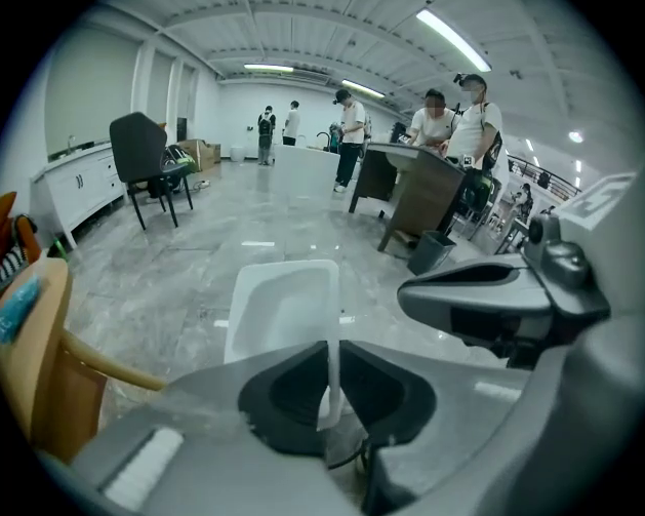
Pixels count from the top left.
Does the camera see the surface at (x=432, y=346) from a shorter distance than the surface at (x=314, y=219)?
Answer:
yep
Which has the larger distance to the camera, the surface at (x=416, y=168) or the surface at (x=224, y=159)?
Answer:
the surface at (x=224, y=159)
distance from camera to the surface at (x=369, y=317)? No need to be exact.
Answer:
~647 millimetres
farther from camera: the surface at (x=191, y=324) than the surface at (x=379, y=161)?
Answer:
nope
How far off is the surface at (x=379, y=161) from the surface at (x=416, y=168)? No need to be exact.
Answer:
~724 millimetres
